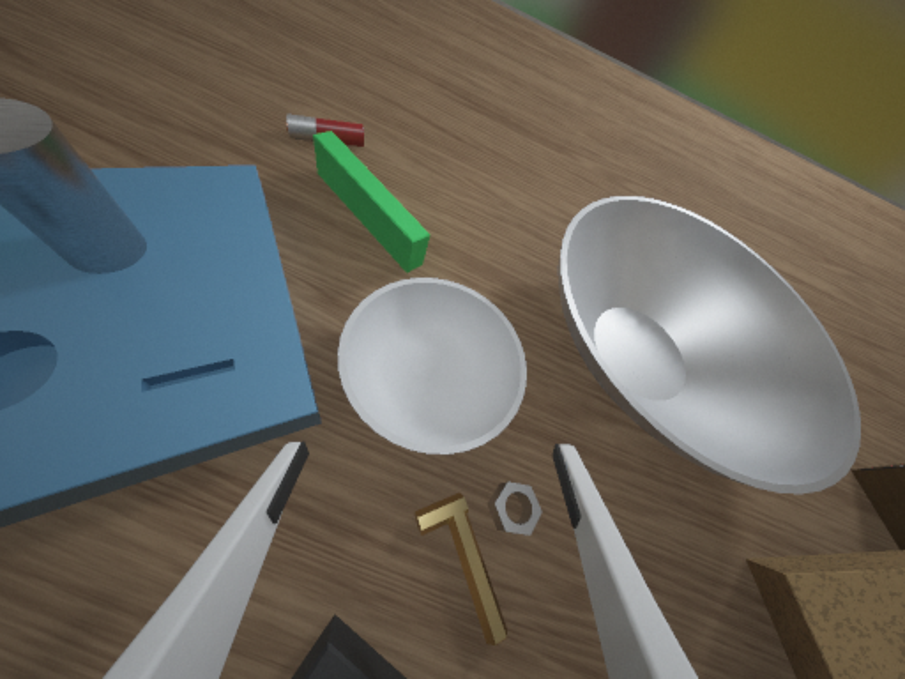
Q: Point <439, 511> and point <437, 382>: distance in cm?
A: 5.8 centimetres.
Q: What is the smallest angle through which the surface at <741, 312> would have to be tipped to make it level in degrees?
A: 44 deg.
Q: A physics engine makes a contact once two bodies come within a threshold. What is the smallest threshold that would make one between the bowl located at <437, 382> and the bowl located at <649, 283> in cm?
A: 2.4 centimetres.
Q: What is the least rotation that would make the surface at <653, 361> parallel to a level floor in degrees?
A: 0 deg.
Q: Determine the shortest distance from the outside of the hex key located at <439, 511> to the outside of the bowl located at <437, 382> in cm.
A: 2.1 centimetres.
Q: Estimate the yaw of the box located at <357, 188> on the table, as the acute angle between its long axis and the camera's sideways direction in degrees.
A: 48 deg.
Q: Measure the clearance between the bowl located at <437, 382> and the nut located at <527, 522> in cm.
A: 2.3 centimetres.
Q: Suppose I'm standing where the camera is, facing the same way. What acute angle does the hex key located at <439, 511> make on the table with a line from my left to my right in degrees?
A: 69 deg.
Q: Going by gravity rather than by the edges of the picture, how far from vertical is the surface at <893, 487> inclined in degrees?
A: 0 deg.
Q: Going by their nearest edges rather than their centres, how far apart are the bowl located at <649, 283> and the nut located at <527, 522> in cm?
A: 5.3 centimetres.
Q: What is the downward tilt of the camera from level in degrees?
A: 58 deg.
